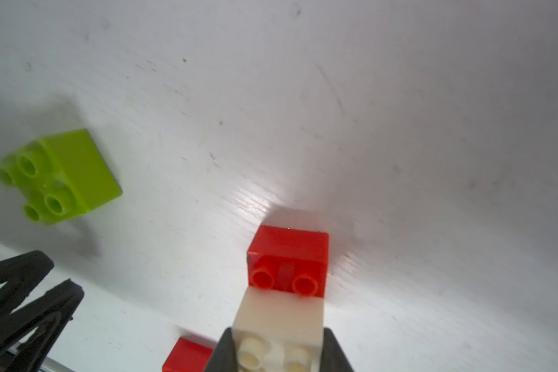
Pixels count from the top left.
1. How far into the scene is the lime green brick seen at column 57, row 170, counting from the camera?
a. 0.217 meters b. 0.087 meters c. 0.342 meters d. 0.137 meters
b.
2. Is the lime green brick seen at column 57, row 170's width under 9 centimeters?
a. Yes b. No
a.
